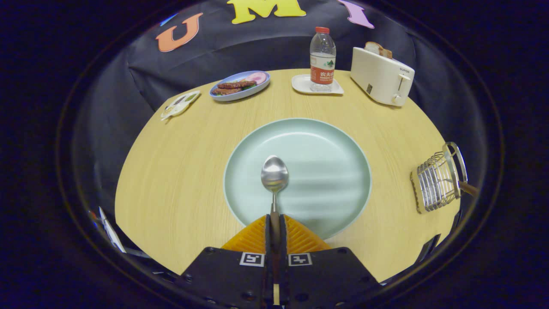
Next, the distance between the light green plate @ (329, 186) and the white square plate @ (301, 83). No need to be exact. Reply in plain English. Between the light green plate @ (329, 186) and the white square plate @ (301, 83), the distance is 355 mm.
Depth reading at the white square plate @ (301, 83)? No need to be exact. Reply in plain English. Looking through the camera, the white square plate @ (301, 83) is about 362 mm away.
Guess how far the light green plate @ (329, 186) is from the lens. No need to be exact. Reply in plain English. The camera sees the light green plate @ (329, 186) at a depth of 184 mm.
